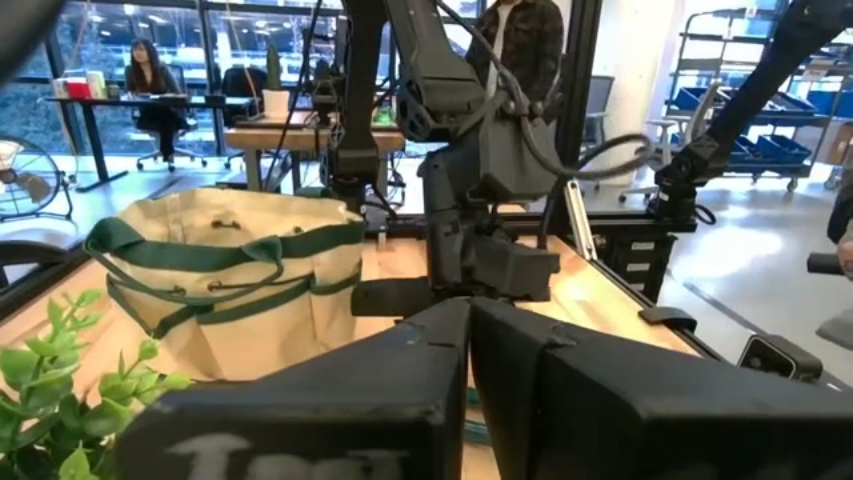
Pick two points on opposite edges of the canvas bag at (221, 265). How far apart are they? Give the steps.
True span ≈ 17.0 cm
Opposite edges: (214, 377), (227, 190)
Span in the image = sqrt((227 - 214)^2 + (377 - 190)^2) = 187 px
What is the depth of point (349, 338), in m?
0.392
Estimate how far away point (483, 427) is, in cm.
34.3
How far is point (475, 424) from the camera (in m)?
0.345
